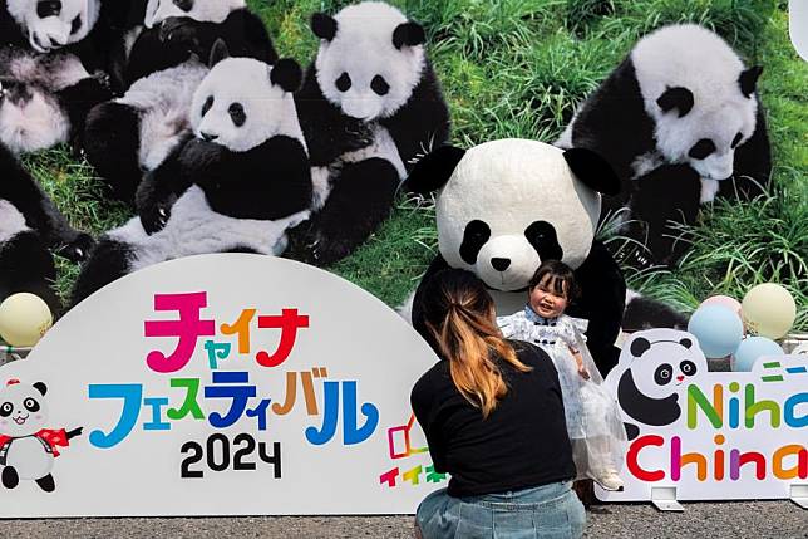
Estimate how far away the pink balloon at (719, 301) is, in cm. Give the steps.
Edges: (702, 302), (741, 309)
Real size ≈ 19.5 cm
Apparent size = sqrt((741 - 702)^2 + (309 - 302)^2) = 40 px
Focal length ≈ 1040 px
Depth = focal length * real size / apparent size = 1040 * 19.5 / 40 = 507.0 cm
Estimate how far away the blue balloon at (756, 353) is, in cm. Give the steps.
Edges: (731, 369), (779, 344)
Real size ≈ 23.7 cm
Apparent size = sqrt((779 - 731)^2 + (369 - 344)^2) = 54 px
Depth = focal length * real size / apparent size = 1040 * 23.7 / 54 = 456.4 cm
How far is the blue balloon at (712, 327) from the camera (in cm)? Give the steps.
Edges: (687, 331), (743, 331)
Real size ≈ 24.9 cm
Apparent size = 743 - 687 = 56 px
Depth = focal length * real size / apparent size = 1040 * 24.9 / 56 = 462.4 cm
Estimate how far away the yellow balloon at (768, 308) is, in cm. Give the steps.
Edges: (771, 282), (771, 339)
Real size ≈ 26.3 cm
Apparent size = 339 - 282 = 57 px
Depth = focal length * real size / apparent size = 1040 * 26.3 / 57 = 479.9 cm
